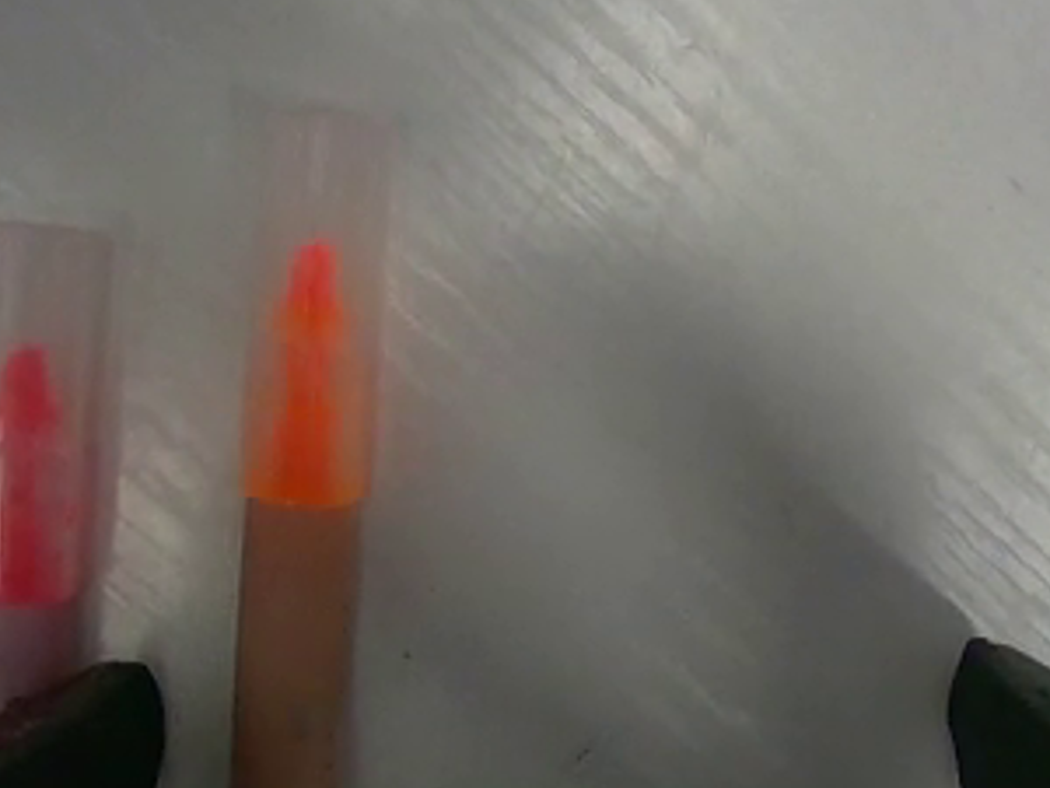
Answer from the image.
**Question:** Quick question, how long is the translucent orange pen cap at (309, 372)? In centimeters, please.
**Answer:** 4.0 cm.

**Question:** In the real world, how wide is the translucent orange pen cap at (309, 372)? In centimeters, please.
**Answer:** 1.2 cm.

**Question:** Find the real distance, not the image one, between the translucent orange pen cap at (309, 372) and the pink pen at (29, 278). In centimeters, please.
**Answer:** 3.0 cm.

**Question:** Find the distance between the translucent orange pen cap at (309, 372) and the camera. In centimeters, please.
**Answer:** 14.3 cm.

